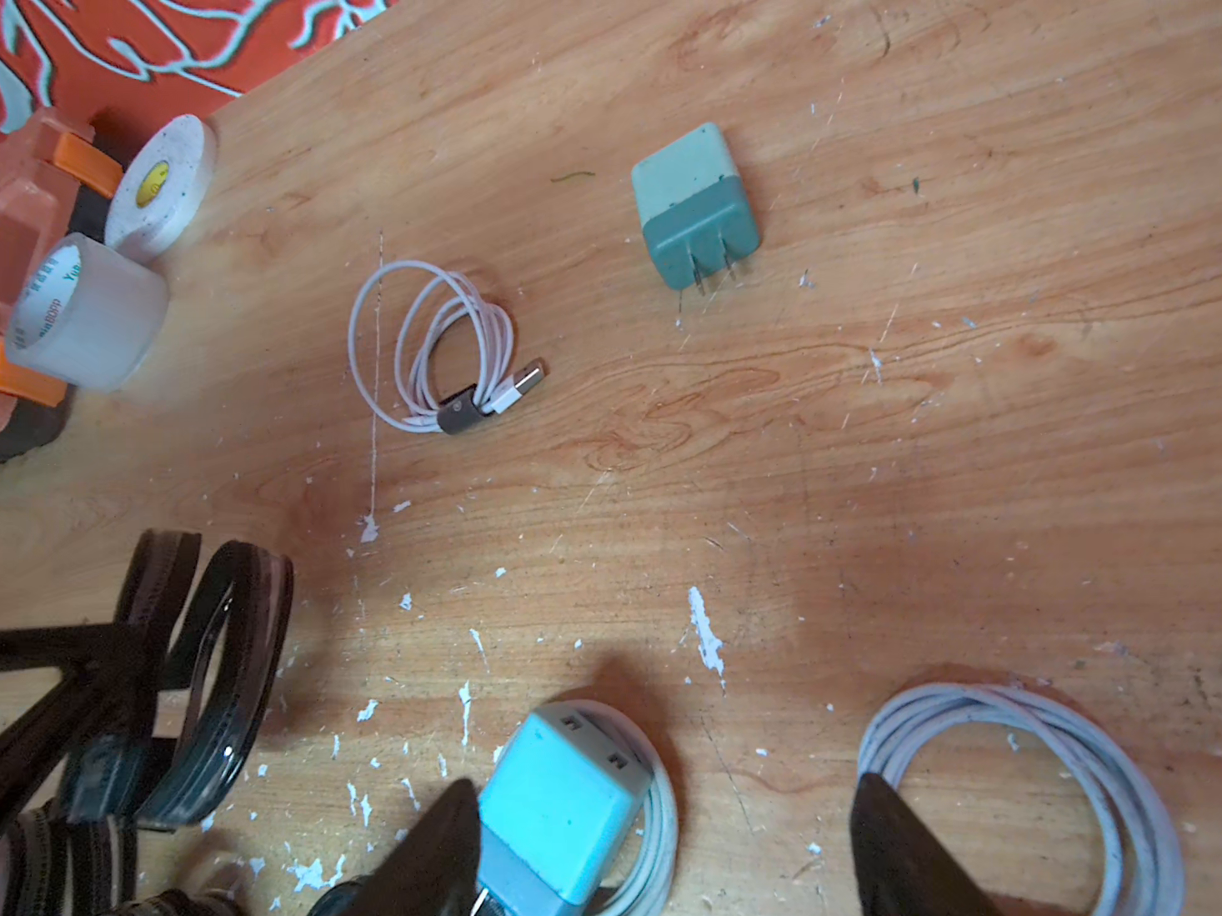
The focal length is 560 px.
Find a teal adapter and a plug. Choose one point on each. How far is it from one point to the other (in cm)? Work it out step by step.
Teal adapter: pixel (699, 231), depth: about 21.0 cm
Plug: pixel (561, 800), depth: about 16.1 cm
Offset in the image plane: about 17.9 cm
Depth offset = 21.0 - 16.1 = 4.9 cm
Total distance = sqrt(offset in the image plane^2 + depth offset^2) = sqrt(17.9^2 + 4.9^2) = 18.6 cm
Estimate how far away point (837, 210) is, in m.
0.216
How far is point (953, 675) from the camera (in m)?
0.160
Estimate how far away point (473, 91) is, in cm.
33.3
